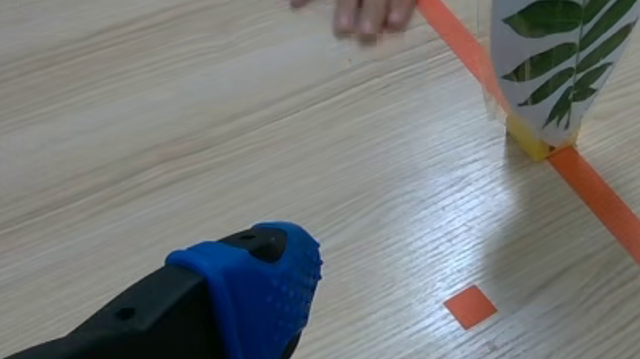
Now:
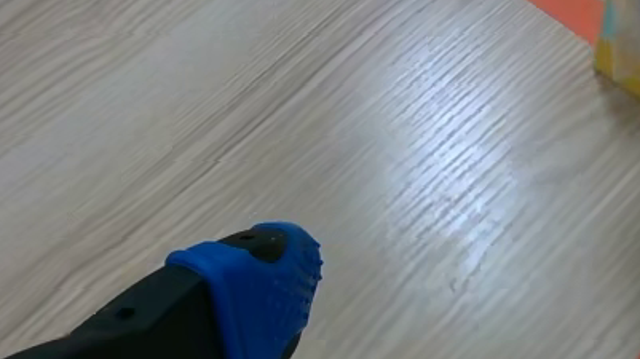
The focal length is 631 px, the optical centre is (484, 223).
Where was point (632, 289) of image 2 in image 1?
[483, 251]
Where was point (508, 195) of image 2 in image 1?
[430, 185]
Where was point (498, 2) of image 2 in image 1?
[465, 81]
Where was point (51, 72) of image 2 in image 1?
[184, 52]
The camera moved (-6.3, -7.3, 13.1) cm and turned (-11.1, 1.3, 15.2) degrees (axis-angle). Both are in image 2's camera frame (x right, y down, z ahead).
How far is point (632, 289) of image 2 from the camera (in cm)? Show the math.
Same point in image 1: (483, 251)
Lens distortion: small
With the camera's turn undone = (483, 251) rotated by (11.1, -1.3, -15.2) degrees = (460, 131)
Parallax in x = 460 − 632 = -172 px
Pixels from centre = 460 − 484 = -24 px
Depth = (focal length × move right − pixels from centre × move ahead) ÷ parallax = (631 × (-6.3) − (-24) × 13.1) ÷ (-172) = (-3975.3 − (-314.4)) ÷ (-172) = -3660.9 ÷ (-172) = 21.3 cm
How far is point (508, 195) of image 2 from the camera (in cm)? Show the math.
Same point in image 1: (430, 185)
Lens distortion: small
With the camera's turn undone = (430, 185) rotated by (11.1, -1.3, -15.2) degrees = (389, 79)
Parallax in x = 389 − 508 = -119 px
Pixels from centre = 389 − 484 = -95 px
Depth = (focal length × move right − pixels from centre × move ahead) ÷ parallax = (631 × (-6.3) − (-95) × 13.1) ÷ (-119) = (-3975.3 − (-1244.5)) ÷ (-119) = -2730.8 ÷ (-119) = 22.9 cm
